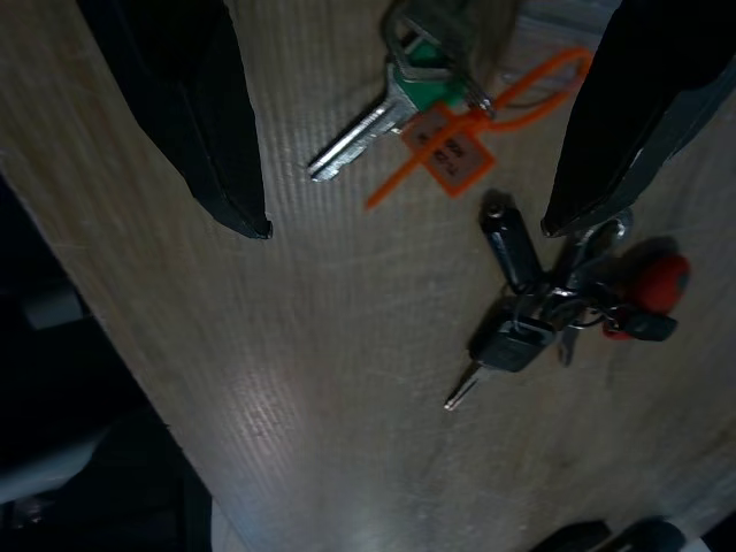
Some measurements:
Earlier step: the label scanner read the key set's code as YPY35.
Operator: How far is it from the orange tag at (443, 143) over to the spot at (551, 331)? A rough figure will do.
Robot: 0.12 metres
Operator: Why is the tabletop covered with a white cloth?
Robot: It isn't covered with a cloth; the bare wood-grain surface is showing.
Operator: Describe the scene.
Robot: A dim view looks down on a wood-grain surface between two dark gripper fingers. Two bunches of keys lie on it, one with a bright plastic tag and the other with several dark pieces and a rounded fob. The area past the surface's edge on the left is very dark.
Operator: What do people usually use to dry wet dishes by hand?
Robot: A tea towel
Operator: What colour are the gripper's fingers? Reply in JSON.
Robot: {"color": "black"}
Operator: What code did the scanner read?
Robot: The scanner read the code YPY35.
